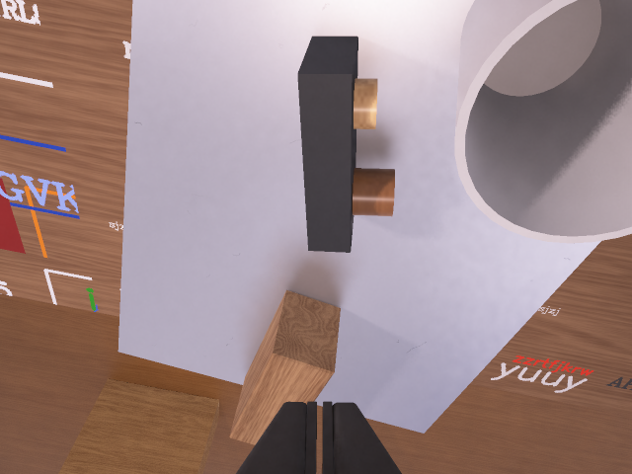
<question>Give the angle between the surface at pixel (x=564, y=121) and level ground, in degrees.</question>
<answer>82°</answer>
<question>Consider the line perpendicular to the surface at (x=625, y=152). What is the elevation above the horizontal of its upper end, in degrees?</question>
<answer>8°</answer>
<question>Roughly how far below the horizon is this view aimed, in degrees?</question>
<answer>50°</answer>
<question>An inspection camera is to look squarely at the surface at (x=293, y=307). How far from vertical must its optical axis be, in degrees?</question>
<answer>90°</answer>
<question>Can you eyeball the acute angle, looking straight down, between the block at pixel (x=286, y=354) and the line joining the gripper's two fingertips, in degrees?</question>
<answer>70°</answer>
